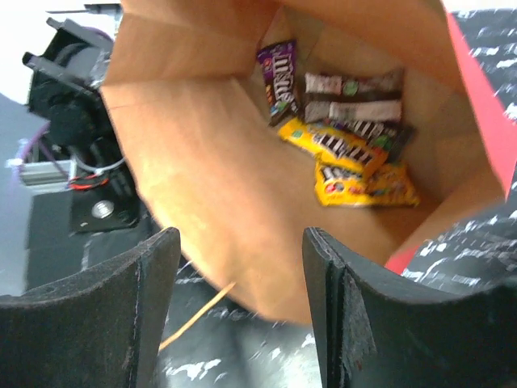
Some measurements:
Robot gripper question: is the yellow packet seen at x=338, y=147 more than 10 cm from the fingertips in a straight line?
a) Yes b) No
a
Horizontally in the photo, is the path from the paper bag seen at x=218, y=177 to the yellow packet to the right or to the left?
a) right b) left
a
